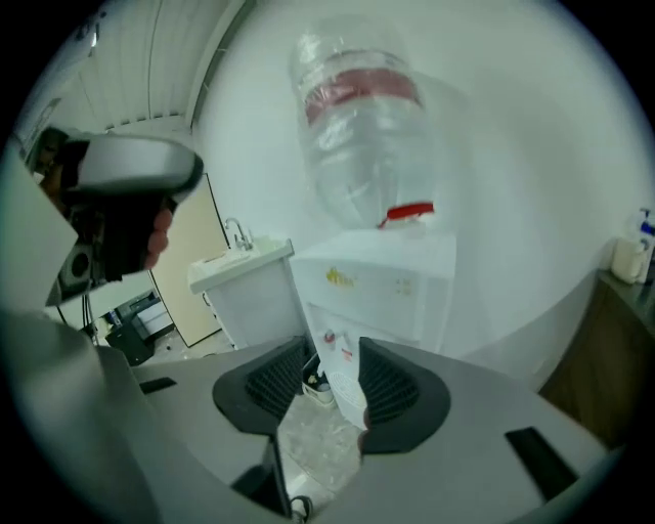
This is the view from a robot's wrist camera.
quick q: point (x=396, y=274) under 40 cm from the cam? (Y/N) Y
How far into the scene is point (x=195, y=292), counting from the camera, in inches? 19.3 in
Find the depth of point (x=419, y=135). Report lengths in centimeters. 17.0 cm
